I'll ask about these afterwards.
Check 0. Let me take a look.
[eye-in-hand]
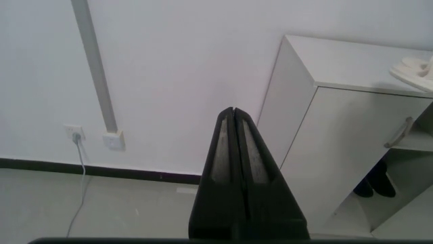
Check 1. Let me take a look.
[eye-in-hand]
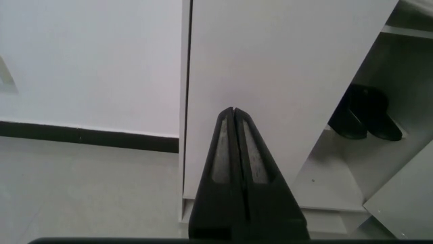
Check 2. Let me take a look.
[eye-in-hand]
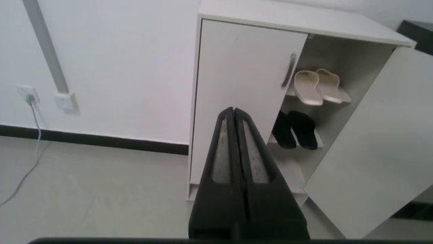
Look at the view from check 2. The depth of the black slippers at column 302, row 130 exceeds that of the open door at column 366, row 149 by 7.9 inches.
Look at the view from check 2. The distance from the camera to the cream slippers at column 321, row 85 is 25.3 inches.
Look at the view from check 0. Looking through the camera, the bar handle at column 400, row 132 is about 17.5 inches away.
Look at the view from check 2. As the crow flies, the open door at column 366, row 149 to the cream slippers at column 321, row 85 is 8.3 inches.
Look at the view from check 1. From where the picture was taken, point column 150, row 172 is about 26.3 inches away.
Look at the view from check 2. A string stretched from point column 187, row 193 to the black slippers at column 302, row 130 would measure 18.8 inches.
